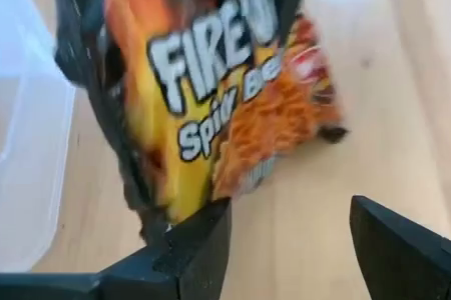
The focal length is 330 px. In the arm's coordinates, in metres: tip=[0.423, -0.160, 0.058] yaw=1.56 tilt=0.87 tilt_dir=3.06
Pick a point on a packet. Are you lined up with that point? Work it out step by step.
Packet: pixel (207, 99)
Spot straight below the gripper: (270, 247)
Gap right in the image ≈ -0.027 m
Gap up in the image ≈ 0.022 m
Image right, in the arm's axes = (cos(yaw), sin(yaw)) = (cos(1.56), sin(1.56)) = (0.011, 1.000)
Image up, in the arm's axes = (-sin(yaw), cos(yaw)) = (-1.000, 0.011)
Move = gap right × image right + gap up × image up = -0.027 × (0.011, 1.000) + 0.022 × (-1.000, 0.011) = (-0.022, -0.027) m
Goal = tip + move = (0.423, -0.160) + (-0.022, -0.027) = (0.401, -0.187) m
Distance to move = √((-0.022)² + (-0.027)²) = 0.035 m
Lined up (within 0.02 m)? 0.035 ≥ 0.02, so no
